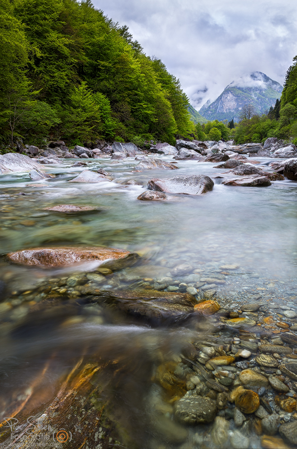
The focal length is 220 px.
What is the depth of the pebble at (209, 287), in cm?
162.9
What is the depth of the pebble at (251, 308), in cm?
136.8
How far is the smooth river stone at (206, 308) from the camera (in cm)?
138.6
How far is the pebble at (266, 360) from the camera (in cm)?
96.9
